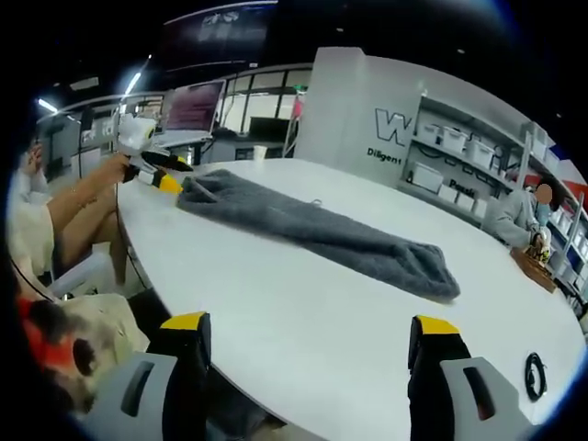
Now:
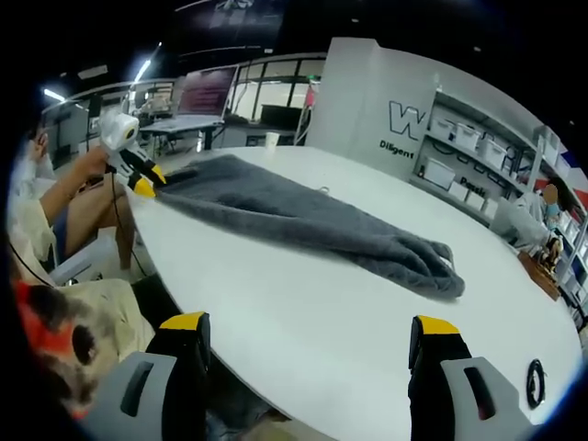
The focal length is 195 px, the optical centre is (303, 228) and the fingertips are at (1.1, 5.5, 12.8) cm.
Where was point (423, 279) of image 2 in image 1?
[420, 282]
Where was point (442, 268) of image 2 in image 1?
[438, 270]
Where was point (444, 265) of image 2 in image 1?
[439, 267]
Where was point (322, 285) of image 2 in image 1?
[320, 291]
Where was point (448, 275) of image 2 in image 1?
[444, 277]
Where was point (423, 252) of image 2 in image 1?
[418, 255]
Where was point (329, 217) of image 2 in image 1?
[327, 224]
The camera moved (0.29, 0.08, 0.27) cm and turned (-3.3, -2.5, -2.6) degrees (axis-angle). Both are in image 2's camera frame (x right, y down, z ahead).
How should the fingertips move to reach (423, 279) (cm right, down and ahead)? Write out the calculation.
Match in image 1: (420, 282)
Lens distortion: too large to triangulate
Estimated depth ≈ 25.3 cm
Right of the camera ≈ 18.4 cm
Down from the camera ≈ 7.9 cm
Offset = (right, down, depth) - fingertips = (18.4, 7.9, 25.3) - (1.1, 5.5, 12.8) = (17.3, 2.4, 12.5) cm
Between the fingers? no
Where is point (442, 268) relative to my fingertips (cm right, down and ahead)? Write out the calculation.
Match in image 1: (438, 270)
Lens distortion: too large to triangulate
Estimated depth ≈ 25.4 cm
Right of the camera ≈ 22.6 cm
Down from the camera ≈ 6.5 cm
Offset = (right, down, depth) - fingertips = (22.6, 6.5, 25.4) - (1.1, 5.5, 12.8) = (21.5, 1.0, 12.6) cm
Between the fingers? no
